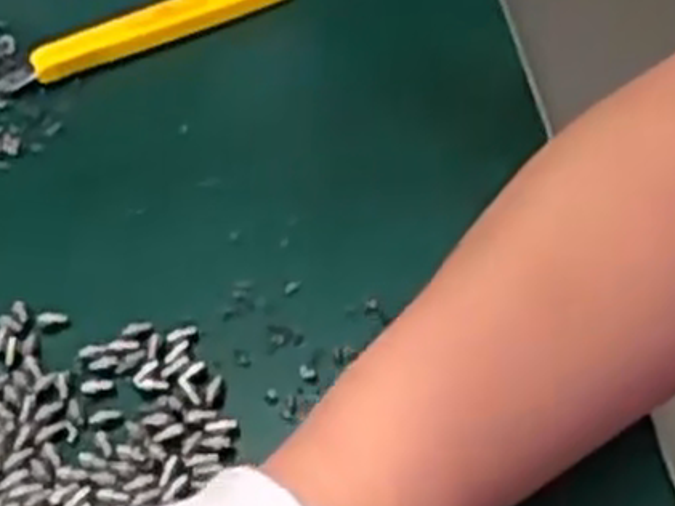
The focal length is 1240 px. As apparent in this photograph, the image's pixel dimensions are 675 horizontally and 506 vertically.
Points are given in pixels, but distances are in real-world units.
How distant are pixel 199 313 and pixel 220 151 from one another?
8.4 cm

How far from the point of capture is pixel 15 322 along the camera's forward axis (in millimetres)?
414

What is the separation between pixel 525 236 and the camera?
339 mm

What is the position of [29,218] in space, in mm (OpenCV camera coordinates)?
(-113, -13, 458)

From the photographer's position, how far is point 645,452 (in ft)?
1.111

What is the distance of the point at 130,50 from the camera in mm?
522

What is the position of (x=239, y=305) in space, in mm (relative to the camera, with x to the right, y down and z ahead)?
(-32, 17, 411)

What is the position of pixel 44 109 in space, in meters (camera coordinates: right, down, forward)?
(-0.120, -0.059, 0.508)

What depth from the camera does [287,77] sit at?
50.6 cm

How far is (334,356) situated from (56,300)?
102 mm

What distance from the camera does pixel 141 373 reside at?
393 mm

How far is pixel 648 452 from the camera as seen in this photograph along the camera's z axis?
0.339 meters

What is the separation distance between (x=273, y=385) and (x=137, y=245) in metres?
0.084

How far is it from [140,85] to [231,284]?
0.128 metres

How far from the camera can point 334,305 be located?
0.405 meters

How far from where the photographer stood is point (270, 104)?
0.492 metres
